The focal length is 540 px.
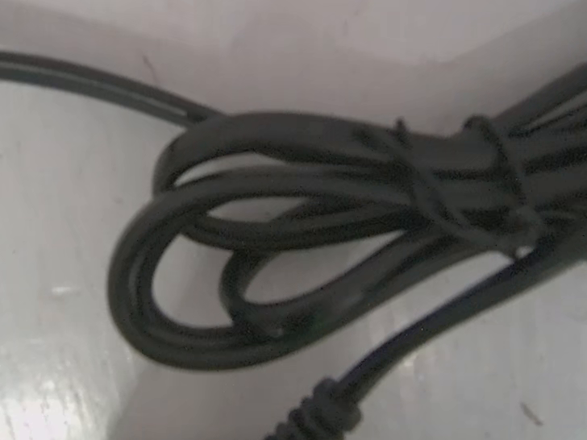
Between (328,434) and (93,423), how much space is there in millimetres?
41

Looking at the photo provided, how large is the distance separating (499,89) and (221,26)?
4.3 centimetres

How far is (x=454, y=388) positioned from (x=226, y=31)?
2.75 inches

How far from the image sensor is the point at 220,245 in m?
0.081

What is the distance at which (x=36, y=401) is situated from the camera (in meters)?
0.091

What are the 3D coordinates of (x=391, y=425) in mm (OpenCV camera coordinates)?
(15, 34, 107)

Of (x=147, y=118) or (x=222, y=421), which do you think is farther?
(x=222, y=421)

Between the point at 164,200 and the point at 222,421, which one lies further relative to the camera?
the point at 222,421

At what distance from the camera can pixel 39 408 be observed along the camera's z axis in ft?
0.302

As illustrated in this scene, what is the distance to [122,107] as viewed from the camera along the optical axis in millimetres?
78

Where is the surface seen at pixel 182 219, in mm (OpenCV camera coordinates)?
(-16, 0, 73)

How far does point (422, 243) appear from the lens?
0.085 meters

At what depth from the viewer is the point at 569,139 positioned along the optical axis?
8.5 centimetres

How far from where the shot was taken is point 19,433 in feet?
0.304

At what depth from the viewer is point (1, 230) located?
0.080 m

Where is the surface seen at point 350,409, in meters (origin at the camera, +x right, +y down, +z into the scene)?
(0.007, 0.027, 0.090)

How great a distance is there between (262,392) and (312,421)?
14 millimetres

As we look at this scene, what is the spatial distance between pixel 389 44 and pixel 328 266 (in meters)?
0.034

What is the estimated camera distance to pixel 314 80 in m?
0.084
